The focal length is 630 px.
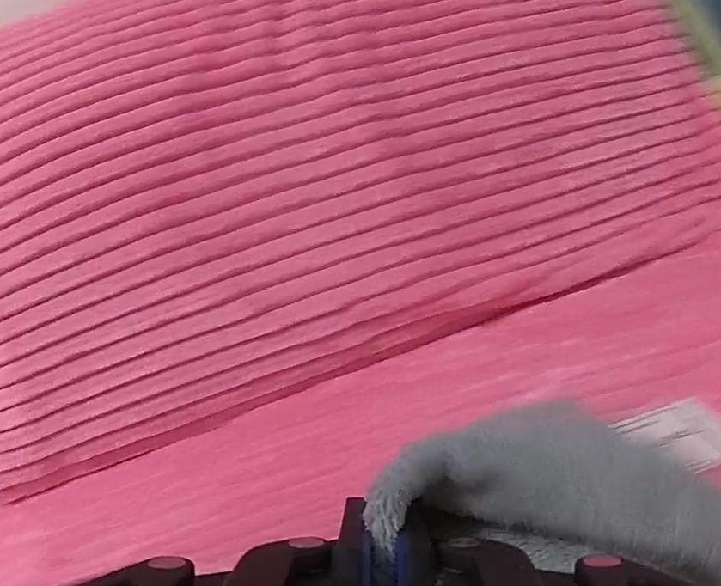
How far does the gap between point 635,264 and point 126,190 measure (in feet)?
1.54

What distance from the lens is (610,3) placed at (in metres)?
0.62

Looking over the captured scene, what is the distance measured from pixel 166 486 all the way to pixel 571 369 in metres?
0.31

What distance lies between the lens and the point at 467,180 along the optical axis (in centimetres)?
57.8

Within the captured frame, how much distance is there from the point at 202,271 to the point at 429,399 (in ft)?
0.77

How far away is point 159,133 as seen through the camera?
1.809 ft

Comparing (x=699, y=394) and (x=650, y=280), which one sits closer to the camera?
(x=699, y=394)

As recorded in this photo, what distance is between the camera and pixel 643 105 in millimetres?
604

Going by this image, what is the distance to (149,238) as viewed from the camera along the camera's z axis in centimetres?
54.7

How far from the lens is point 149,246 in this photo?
0.55 meters

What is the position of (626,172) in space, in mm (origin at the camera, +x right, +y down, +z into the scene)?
(260, -124, 590)

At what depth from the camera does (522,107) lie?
1.941 ft

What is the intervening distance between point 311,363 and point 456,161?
22.4 cm

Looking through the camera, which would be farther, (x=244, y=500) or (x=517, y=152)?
(x=517, y=152)

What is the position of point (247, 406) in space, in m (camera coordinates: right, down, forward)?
(-0.098, 0.097, 0.547)

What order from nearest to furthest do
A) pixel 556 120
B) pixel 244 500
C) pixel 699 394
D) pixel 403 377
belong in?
1. pixel 699 394
2. pixel 244 500
3. pixel 403 377
4. pixel 556 120

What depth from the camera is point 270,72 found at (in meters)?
0.57

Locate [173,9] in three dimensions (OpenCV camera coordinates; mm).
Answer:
(-185, -281, 573)

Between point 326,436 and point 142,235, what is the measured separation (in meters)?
0.25

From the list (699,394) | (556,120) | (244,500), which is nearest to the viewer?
(699,394)

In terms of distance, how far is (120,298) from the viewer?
1.779 ft

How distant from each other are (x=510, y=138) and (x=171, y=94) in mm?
317
